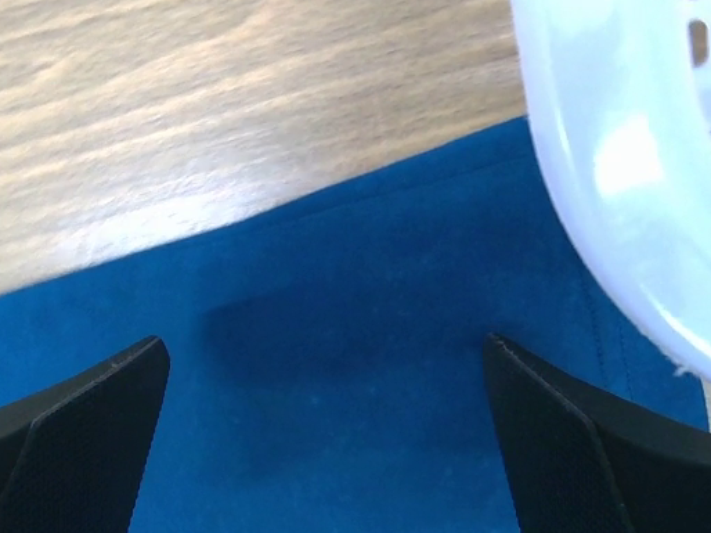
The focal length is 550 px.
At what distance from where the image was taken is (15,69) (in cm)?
15.9

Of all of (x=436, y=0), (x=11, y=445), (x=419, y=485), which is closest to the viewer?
(x=11, y=445)

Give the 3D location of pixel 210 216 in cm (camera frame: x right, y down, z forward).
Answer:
(-4.2, -1.5, 15.9)

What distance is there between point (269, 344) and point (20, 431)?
0.279 feet

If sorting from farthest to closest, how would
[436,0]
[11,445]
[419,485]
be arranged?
[419,485] > [436,0] > [11,445]

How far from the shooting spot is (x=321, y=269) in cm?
15.7

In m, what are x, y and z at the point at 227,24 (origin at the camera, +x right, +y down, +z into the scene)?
(-0.035, -0.067, 0.149)

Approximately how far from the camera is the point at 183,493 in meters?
0.175

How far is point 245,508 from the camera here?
17.4 cm

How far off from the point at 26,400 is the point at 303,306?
78 mm

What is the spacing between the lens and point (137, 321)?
0.167 meters

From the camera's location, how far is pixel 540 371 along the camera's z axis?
0.113 metres

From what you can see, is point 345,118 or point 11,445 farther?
point 345,118

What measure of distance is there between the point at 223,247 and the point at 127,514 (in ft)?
0.245

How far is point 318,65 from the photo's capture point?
0.148 meters

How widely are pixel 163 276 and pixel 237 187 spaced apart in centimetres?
3.6

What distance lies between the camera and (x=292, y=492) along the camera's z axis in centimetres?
17.1

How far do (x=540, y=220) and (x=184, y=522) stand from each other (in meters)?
0.148

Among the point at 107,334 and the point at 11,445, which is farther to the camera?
the point at 107,334

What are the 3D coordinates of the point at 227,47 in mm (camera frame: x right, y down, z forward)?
(-36, -61, 150)

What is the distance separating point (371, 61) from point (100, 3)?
80mm

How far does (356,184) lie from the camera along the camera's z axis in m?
0.152

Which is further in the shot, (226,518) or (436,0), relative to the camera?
(226,518)
